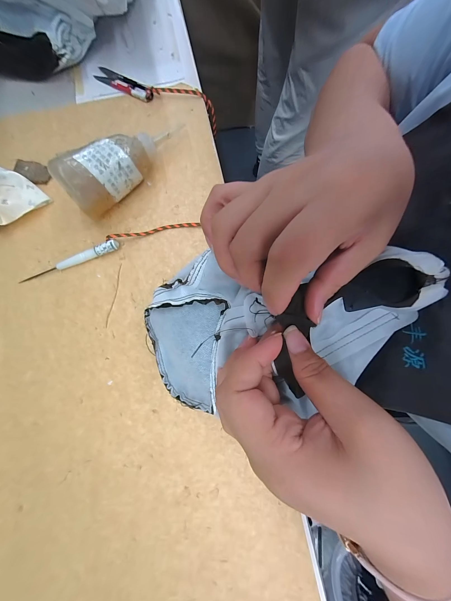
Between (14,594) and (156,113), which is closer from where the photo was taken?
(14,594)

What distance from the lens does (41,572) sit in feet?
0.732

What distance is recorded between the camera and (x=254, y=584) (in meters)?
0.219

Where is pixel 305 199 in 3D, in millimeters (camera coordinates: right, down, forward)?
(36, -45, 99)

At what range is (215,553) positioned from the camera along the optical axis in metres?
0.222

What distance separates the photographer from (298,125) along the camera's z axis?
2.020 feet

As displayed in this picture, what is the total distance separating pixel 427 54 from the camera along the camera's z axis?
0.565 feet

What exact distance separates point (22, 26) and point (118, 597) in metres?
0.731

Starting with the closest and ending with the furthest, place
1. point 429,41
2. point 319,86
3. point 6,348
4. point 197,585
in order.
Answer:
point 429,41 < point 197,585 < point 6,348 < point 319,86

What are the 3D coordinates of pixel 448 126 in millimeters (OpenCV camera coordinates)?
(157, -123, 156)

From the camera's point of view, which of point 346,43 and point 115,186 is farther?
point 346,43

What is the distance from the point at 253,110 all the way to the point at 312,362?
1383mm

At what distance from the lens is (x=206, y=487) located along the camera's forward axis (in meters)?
0.234

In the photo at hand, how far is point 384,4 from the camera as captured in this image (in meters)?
0.378

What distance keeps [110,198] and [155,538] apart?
1.233 feet

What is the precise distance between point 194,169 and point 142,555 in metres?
0.446

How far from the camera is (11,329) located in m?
0.270

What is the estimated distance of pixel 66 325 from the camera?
0.271 m

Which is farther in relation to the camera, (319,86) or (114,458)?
(319,86)

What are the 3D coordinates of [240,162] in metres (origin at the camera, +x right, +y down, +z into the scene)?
(0.092, -0.866, 1.391)

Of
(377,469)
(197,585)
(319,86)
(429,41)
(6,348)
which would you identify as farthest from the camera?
(319,86)

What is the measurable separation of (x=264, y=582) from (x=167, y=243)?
37.7cm

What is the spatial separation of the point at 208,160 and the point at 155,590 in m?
0.490
